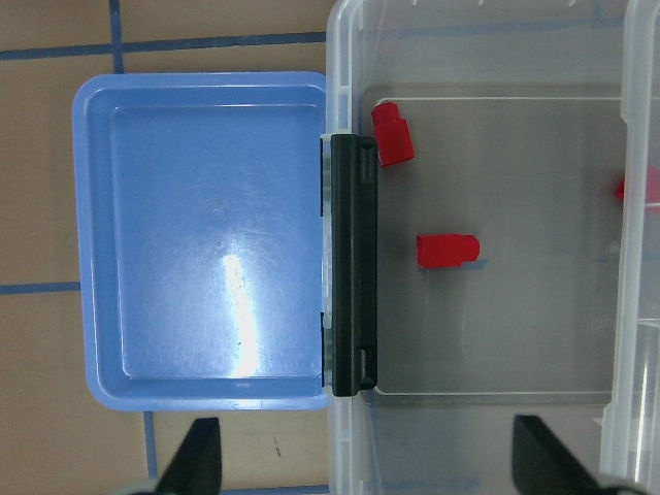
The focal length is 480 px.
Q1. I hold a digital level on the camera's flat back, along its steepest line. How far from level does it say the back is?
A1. about 5 deg

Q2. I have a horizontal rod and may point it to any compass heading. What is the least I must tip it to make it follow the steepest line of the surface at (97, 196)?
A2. about 61 deg

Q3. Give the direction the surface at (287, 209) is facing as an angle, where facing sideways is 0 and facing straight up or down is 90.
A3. about 89 deg

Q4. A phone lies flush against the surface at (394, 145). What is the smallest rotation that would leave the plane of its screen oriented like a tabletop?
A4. about 5 deg

